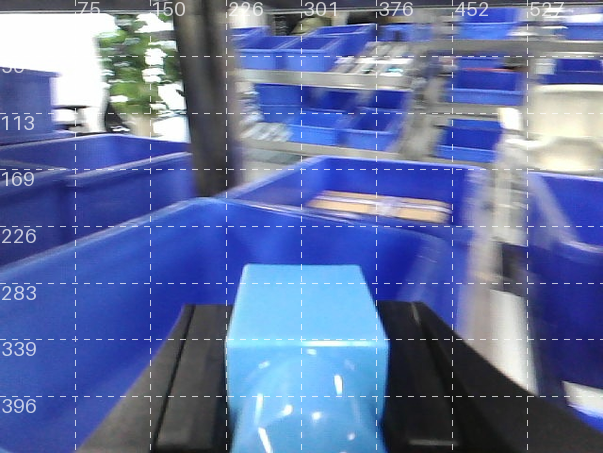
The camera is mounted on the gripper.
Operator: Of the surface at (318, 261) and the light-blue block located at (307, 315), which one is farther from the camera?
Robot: surface at (318, 261)
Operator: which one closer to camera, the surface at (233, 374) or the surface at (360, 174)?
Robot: surface at (233, 374)
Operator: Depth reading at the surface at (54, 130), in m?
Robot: 1.308
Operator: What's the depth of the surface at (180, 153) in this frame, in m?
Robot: 0.882
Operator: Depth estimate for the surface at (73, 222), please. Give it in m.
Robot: 0.666
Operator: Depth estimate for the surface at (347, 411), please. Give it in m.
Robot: 0.081
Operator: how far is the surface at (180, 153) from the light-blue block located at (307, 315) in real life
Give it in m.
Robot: 0.829
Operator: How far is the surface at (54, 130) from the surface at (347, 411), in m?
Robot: 1.434
